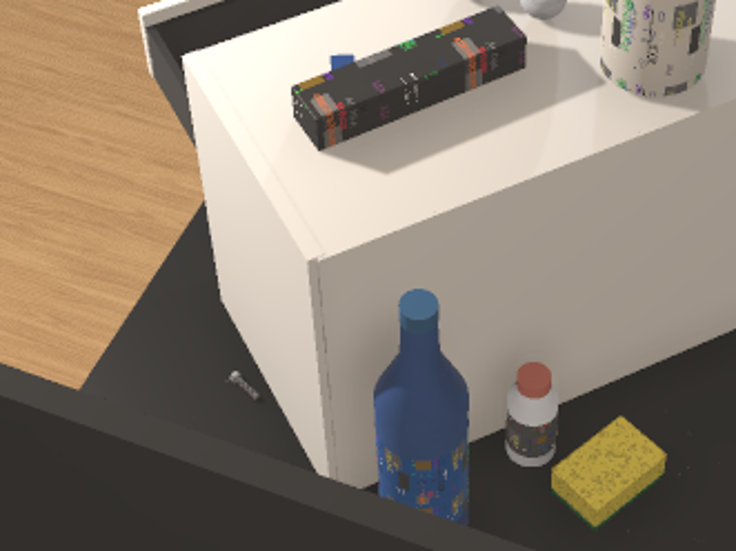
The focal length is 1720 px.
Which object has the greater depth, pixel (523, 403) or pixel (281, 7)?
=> pixel (281, 7)
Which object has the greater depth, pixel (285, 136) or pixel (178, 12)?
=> pixel (178, 12)
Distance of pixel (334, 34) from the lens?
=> about 1.45 metres
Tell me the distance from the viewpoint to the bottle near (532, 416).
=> about 1.49 metres
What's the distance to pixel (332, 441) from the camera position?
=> about 1.47 metres
